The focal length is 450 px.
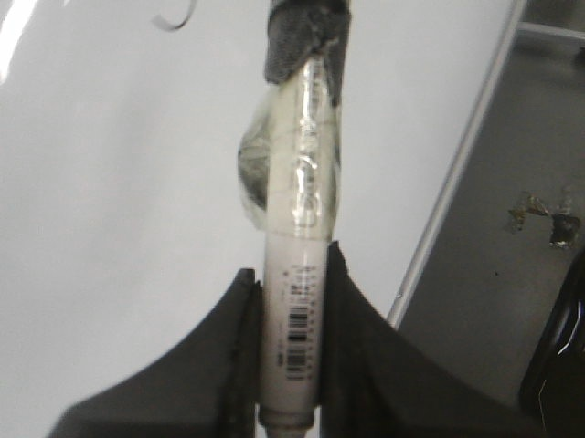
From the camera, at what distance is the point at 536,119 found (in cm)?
105.7

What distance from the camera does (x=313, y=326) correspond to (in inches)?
4.01

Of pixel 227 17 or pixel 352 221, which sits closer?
pixel 227 17

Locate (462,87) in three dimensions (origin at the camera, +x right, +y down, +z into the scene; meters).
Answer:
(0.146, -0.097, 0.391)

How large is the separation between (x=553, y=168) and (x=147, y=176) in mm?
1011

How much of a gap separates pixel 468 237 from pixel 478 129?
694 millimetres

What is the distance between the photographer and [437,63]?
37.1 centimetres

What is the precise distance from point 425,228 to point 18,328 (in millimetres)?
310

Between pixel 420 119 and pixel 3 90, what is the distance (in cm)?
28.9

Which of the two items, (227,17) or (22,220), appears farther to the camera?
(227,17)

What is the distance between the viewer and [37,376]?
9.89 inches

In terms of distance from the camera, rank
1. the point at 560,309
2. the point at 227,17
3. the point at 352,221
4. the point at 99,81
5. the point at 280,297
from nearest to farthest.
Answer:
the point at 280,297 < the point at 99,81 < the point at 227,17 < the point at 352,221 < the point at 560,309

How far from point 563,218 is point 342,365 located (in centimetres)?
106.4

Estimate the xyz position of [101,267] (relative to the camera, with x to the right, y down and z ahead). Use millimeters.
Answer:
(-110, 40, 259)

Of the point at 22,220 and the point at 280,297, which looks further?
the point at 22,220

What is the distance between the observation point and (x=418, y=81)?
363 mm

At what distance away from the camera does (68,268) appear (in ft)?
0.820

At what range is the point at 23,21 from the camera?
21.9cm

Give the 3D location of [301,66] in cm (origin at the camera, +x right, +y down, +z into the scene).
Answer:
(0.2, -3.1, 10.3)

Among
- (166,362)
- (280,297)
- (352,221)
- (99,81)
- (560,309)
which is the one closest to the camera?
(166,362)

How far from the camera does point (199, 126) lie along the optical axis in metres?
0.275

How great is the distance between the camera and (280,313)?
4.00 inches

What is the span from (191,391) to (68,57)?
0.722 ft
